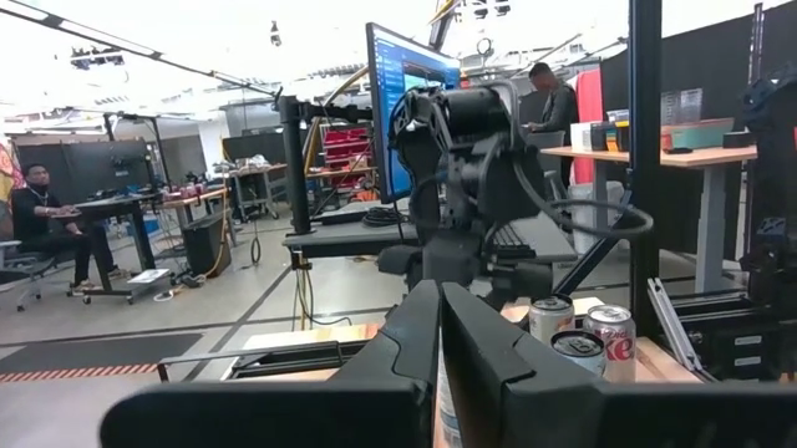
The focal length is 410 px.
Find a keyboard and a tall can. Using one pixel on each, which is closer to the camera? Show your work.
Keyboard: pixel (511, 244), depth ≈ 101.3 cm
Tall can: pixel (552, 315), depth ≈ 51.2 cm
Compare the depths: 51.2 < 101.3
Closer to the camera: tall can
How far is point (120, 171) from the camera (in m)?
3.72
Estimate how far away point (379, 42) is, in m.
0.95
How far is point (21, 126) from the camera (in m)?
4.56
